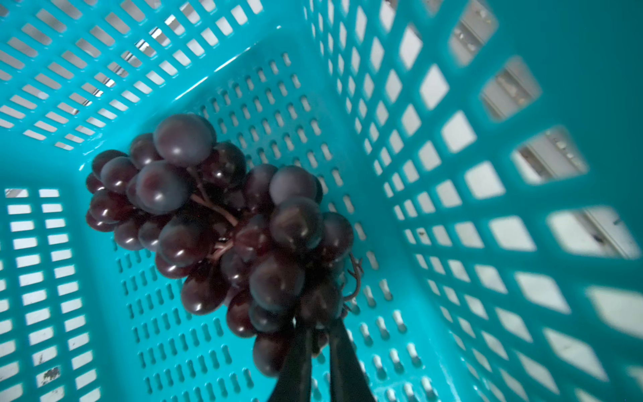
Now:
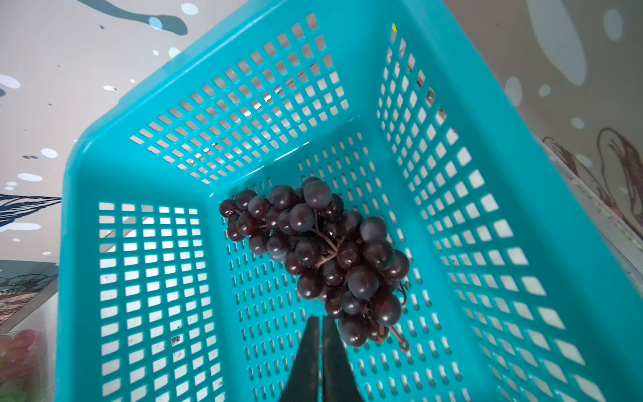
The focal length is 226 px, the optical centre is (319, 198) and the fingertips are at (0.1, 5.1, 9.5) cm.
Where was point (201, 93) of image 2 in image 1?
out of view
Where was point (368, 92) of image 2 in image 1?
out of view
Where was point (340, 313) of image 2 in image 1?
[249, 330]
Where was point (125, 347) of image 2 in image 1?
out of view
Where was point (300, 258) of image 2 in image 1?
[166, 253]
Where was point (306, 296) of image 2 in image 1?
[195, 311]
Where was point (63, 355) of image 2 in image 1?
out of view
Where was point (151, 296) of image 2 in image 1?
out of view
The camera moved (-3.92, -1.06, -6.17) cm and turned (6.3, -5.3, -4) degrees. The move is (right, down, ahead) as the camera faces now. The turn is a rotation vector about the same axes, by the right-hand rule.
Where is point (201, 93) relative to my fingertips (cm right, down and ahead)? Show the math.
In image 1: out of view, so can't triangulate
Estimated depth ≈ 16.0 cm
Right of the camera ≈ -8.4 cm
Down from the camera ≈ -7.0 cm
Offset = (right, down, depth) - fingertips = (-8.4, -7.0, 16.0) - (0.1, 5.1, 9.5) = (-8.5, -12.1, 6.5) cm
Would the fingertips close on that exact spot? no
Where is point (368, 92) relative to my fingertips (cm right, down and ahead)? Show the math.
In image 1: out of view, so can't triangulate
Estimated depth ≈ 18.6 cm
Right of the camera ≈ 4.0 cm
Down from the camera ≈ -8.2 cm
Offset = (right, down, depth) - fingertips = (4.0, -8.2, 18.6) - (0.1, 5.1, 9.5) = (3.9, -13.3, 9.1) cm
Would the fingertips close on that exact spot? no
